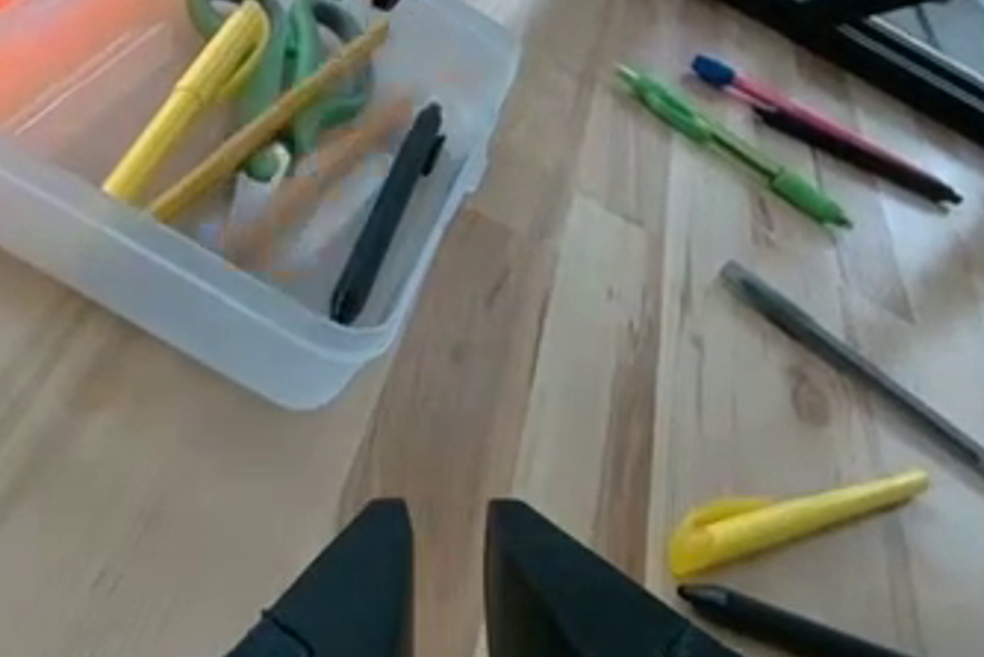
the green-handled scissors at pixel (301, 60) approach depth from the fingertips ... 0.268 meters
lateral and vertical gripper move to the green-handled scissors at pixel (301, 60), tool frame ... 0.037 meters left, 0.048 meters up
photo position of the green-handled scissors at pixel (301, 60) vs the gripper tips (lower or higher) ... higher
